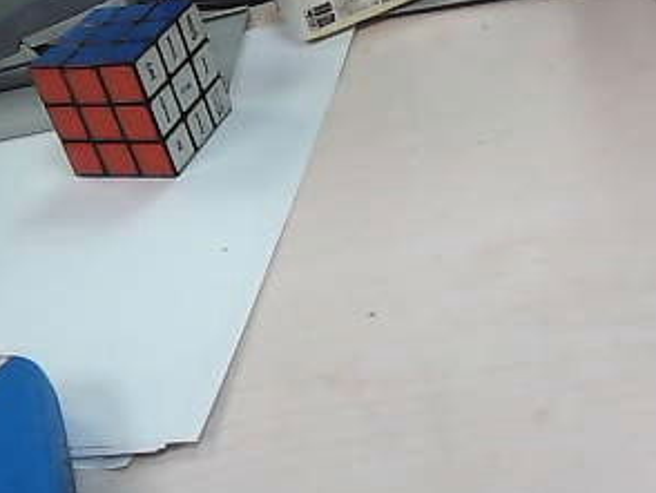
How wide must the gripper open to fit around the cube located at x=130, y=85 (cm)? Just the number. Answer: 7.8
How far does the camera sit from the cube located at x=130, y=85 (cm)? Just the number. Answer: 41.8
